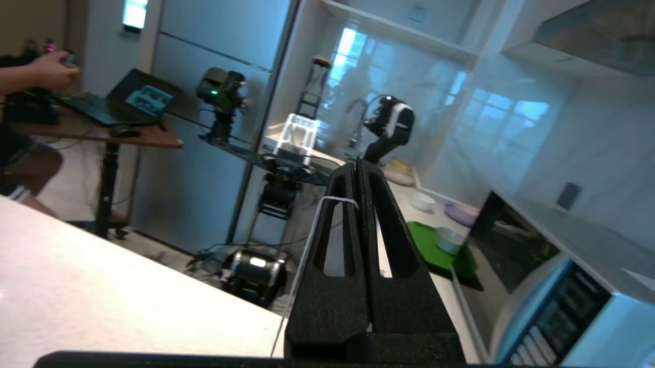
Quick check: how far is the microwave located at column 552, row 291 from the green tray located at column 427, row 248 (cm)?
Straight-line distance, the microwave located at column 552, row 291 to the green tray located at column 427, row 248: 50.4 centimeters.
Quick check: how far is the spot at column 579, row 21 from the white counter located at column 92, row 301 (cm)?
Straight-line distance, the spot at column 579, row 21 to the white counter located at column 92, row 301: 118.6 centimeters.
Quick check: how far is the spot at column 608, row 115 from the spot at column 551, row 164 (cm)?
Straight-line distance, the spot at column 608, row 115 to the spot at column 551, row 164: 25.9 centimeters.
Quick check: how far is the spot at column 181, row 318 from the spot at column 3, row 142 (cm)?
Straight-line distance, the spot at column 181, row 318 to the spot at column 3, row 142: 114.9 centimeters.
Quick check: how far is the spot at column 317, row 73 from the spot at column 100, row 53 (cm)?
Straight-line distance, the spot at column 317, row 73 to the spot at column 100, row 53: 232.1 centimeters.
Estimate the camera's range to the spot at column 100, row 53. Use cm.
The camera depth at the spot at column 100, row 53 is 271.4 centimeters.
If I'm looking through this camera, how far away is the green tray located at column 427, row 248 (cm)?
From where the picture was taken, the green tray located at column 427, row 248 is about 100.7 centimeters away.
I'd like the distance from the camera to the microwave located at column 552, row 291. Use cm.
Looking through the camera, the microwave located at column 552, row 291 is about 50.6 centimeters away.
